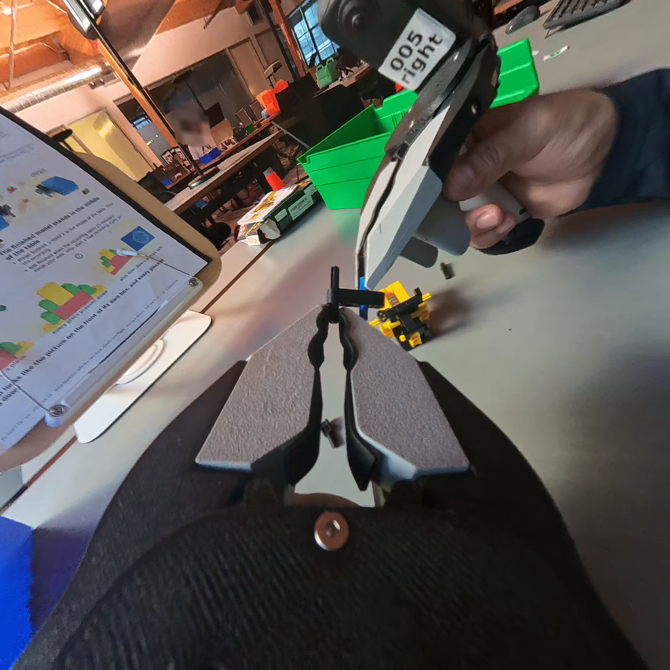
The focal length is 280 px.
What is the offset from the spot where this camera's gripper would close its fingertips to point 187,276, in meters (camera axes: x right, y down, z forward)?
(-0.197, -0.064, 0.224)

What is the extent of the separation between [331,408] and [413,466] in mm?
170

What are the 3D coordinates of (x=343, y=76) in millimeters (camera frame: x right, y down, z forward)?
(84, -2638, 2874)

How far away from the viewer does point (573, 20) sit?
657mm

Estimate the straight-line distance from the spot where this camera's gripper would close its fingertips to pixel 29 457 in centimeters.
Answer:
33.5

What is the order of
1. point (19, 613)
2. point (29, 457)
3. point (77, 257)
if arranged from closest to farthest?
point (19, 613), point (29, 457), point (77, 257)

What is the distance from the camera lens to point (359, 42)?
17.3cm

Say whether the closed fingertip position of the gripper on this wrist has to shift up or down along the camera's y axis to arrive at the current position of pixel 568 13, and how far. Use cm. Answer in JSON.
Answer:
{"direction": "up", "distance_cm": 73.9}

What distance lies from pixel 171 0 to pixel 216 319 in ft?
21.34

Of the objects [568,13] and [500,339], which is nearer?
[500,339]

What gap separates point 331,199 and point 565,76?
1.481ft

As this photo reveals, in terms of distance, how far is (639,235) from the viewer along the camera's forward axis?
213mm

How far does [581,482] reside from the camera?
0.14 metres

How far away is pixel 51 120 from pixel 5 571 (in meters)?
7.77

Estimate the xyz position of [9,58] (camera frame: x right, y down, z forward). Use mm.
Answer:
(-4746, -4039, 4100)

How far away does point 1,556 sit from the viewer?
0.777 feet

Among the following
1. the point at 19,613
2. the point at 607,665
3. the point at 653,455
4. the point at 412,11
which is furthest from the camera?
the point at 19,613

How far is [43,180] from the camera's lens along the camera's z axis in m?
0.33

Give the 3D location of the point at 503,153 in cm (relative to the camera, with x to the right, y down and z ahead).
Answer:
(9.6, -10.3, 16.0)

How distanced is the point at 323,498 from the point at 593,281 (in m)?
0.24

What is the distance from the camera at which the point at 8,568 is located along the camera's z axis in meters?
0.23

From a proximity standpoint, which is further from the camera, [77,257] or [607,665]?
[77,257]

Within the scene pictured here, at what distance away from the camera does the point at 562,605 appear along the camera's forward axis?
0.141ft

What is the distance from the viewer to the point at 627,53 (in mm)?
440

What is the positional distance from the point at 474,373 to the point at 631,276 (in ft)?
0.41

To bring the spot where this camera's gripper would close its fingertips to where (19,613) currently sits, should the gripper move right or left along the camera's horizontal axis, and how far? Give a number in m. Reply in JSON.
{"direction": "left", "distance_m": 0.237}

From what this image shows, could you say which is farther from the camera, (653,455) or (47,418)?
(47,418)
